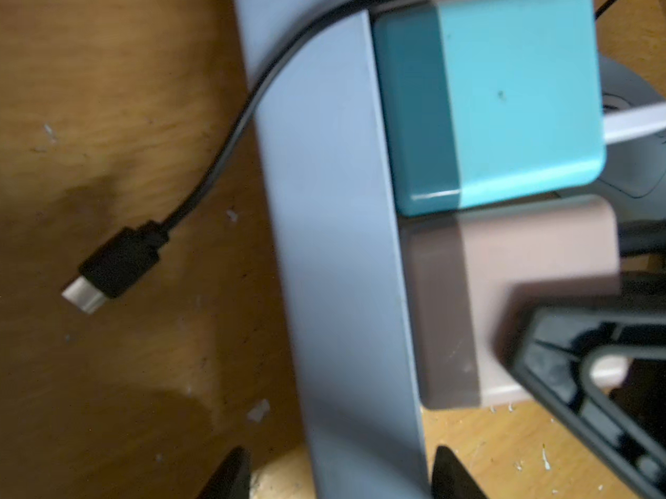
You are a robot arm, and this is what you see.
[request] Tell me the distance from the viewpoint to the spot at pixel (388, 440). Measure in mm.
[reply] roughly 73 millimeters
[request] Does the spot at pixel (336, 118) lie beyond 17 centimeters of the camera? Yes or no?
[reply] no
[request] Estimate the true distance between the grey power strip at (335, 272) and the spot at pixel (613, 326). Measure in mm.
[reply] roughly 58 millimeters
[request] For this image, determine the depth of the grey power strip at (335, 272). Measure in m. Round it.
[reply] roughly 0.07 meters
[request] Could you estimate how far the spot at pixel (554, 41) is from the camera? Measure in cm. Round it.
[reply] roughly 7 centimeters
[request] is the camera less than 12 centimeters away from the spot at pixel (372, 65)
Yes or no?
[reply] yes
